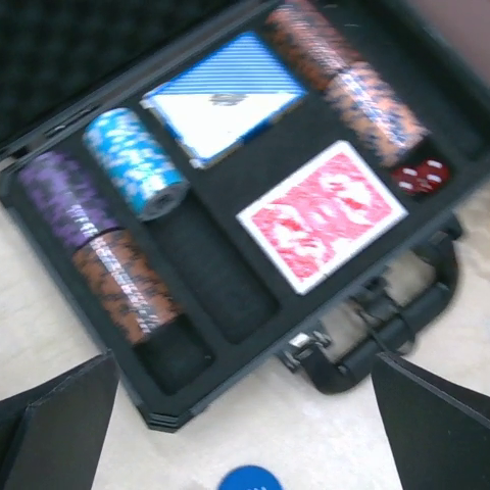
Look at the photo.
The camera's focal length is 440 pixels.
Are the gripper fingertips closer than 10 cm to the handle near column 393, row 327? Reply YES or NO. NO.
